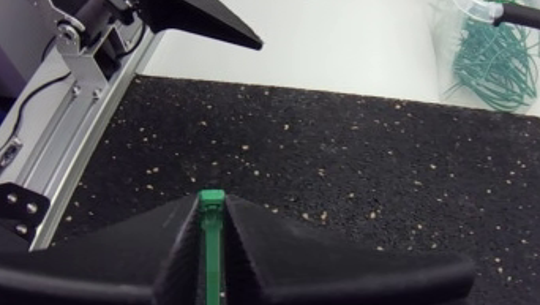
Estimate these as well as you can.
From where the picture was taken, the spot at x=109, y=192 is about 38.8 cm away.
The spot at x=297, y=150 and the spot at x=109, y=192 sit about 22.2 cm from each other.
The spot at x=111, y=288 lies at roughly 3.7 cm from the camera.
